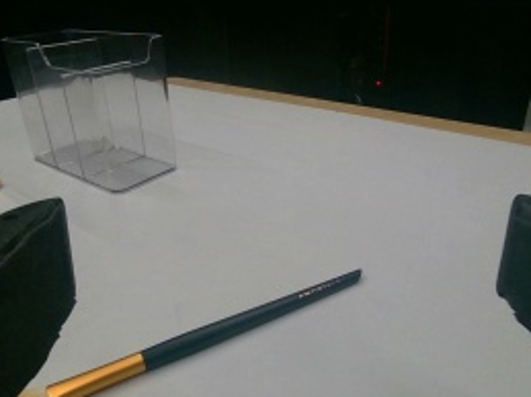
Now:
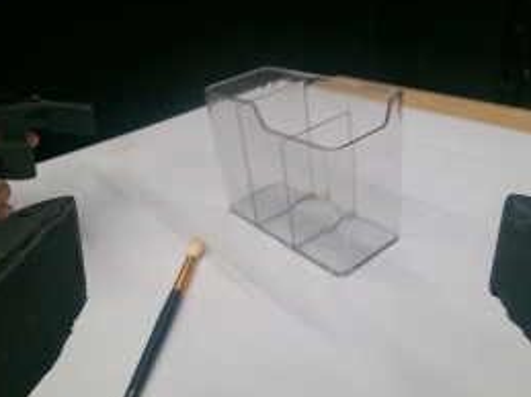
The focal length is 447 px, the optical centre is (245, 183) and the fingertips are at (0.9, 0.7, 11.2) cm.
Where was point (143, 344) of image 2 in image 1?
out of view
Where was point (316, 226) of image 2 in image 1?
[107, 164]
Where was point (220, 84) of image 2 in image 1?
[17, 38]
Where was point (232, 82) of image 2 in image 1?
[30, 38]
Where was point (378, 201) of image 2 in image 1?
[162, 146]
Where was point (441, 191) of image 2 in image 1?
[225, 143]
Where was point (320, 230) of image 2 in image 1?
[110, 166]
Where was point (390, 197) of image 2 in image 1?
[167, 142]
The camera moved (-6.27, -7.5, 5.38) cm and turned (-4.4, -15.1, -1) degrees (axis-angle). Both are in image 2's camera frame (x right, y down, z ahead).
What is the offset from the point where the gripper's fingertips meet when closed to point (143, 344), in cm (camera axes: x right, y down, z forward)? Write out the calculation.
Match in image 1: out of view, so can't triangulate
Depth by eye ≈ 24.7 cm
Right of the camera = (x − centre x) × depth ÷ focal length = (143 − 245) × 24.7 ÷ 447 = -5.6 cm
Down from the camera = (y − centre y) × depth ÷ focal length = (344 − 183) × 24.7 ÷ 447 = 8.9 cm
Offset = (right, down, depth) − fingertips = (-5.6, 8.9, 24.7) − (0.9, 0.7, 11.2) = (-6.5, 8.2, 13.5) cm
If I closed now, would that point be between the fingertips? no
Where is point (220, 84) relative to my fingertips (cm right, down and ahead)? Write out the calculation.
Match in image 1: (17, 38)
Lens distortion: small
Without the rotation = (17, 38) rotated by (4.4, 15.1, 1) degrees = (149, 11)
Parallax in y = 11 − 84 = -73 px
Pixels from centre = 11 − 183 = -172 px
Depth = (focal length × move down − pixels from centre × move ahead) ÷ parallax = (447 × (-7.5) − (-172) × 5.38) ÷ (-73) = (-3352.5 − (-925.36)) ÷ (-73) = -2427.14 ÷ (-73) = 33.2 cm
Right of the camera = (x − centre x) × depth ÷ focal length = (220 − 245) × 33.2 ÷ 447 = -1.9 cm
Down from the camera = (y − centre y) × depth ÷ focal length = (84 − 183) × 33.2 ÷ 447 = -7.4 cm
Offset = (right, down, depth) − fingertips = (-1.9, -7.4, 33.2) − (0.9, 0.7, 11.2) = (-2.8, -8.1, 22.0) cm
If I closed now, would that point be between the fingertips? no
